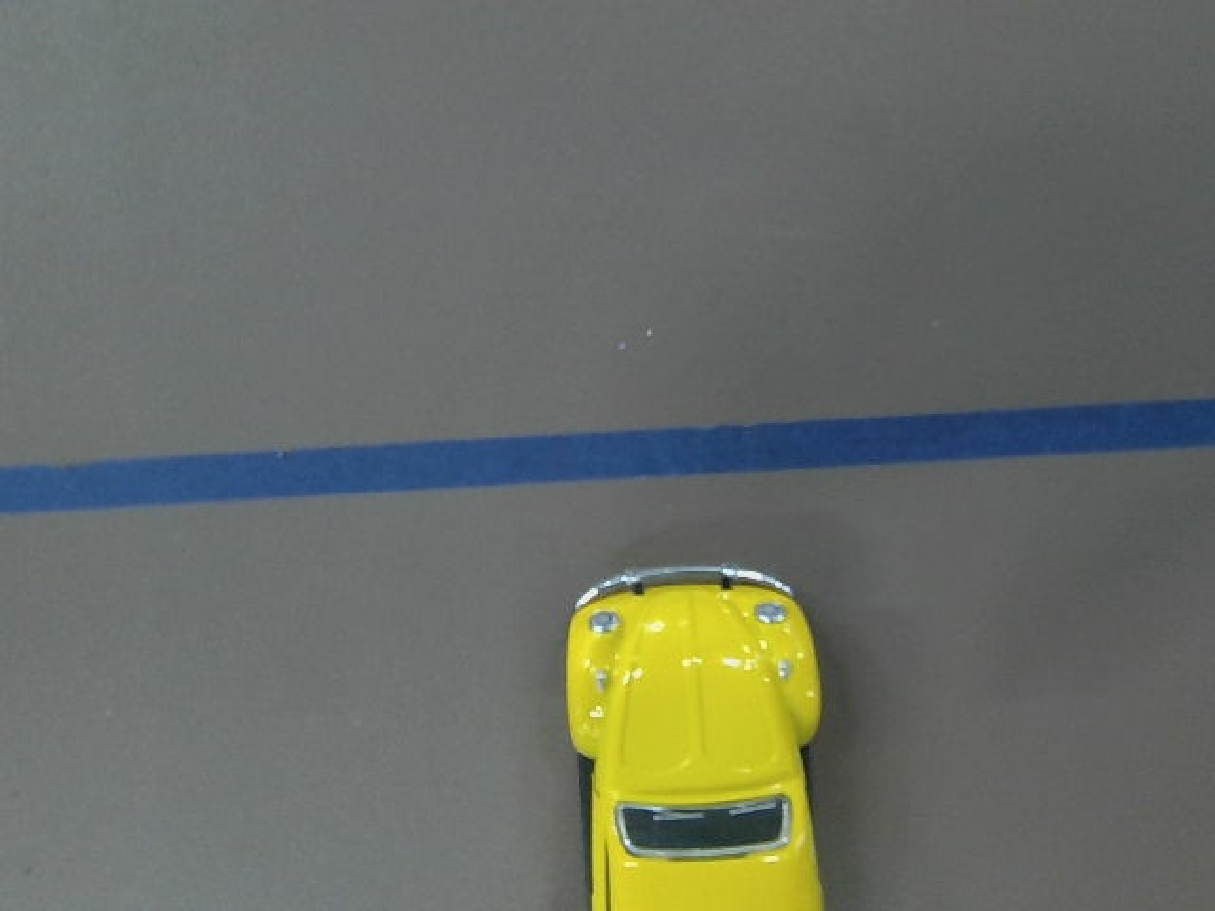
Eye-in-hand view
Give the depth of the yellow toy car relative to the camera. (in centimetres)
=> 15.7
